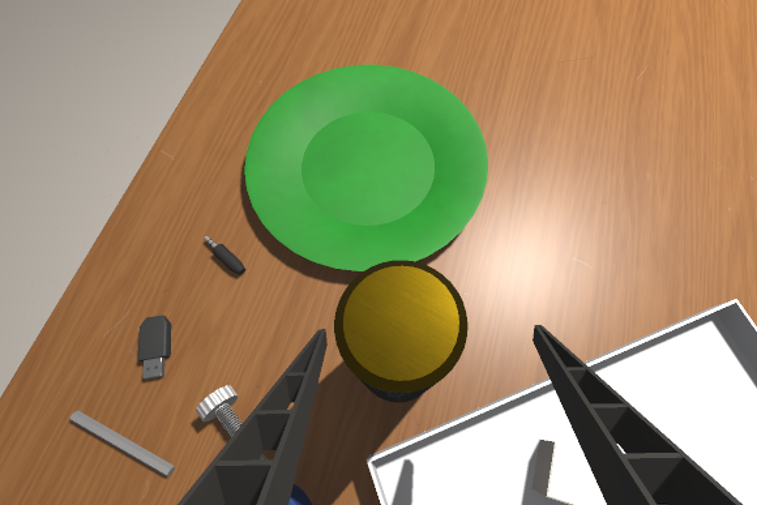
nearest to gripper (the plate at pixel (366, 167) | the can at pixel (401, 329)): can
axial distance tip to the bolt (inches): 2.2
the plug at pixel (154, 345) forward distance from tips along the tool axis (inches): 3.6
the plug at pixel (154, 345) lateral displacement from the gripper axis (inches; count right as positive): -7.0
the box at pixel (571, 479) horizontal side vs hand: right
